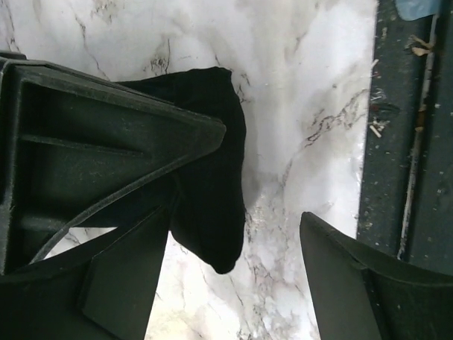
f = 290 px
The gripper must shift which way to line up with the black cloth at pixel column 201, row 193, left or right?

Left

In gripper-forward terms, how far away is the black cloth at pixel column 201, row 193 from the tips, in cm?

Approx. 0.7 centimetres

